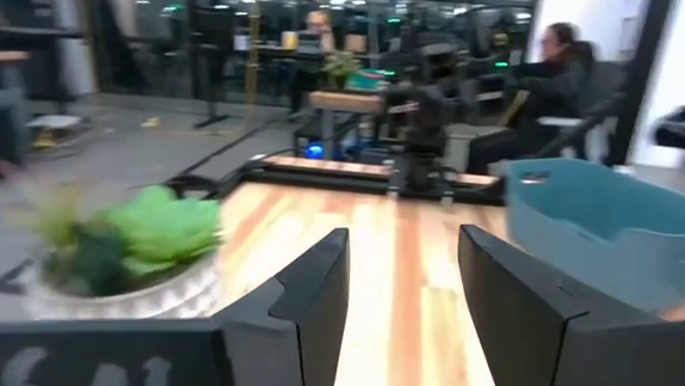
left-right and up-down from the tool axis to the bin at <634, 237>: 29.3 cm to the right; 15.9 cm down
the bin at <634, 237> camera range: 43.4 cm
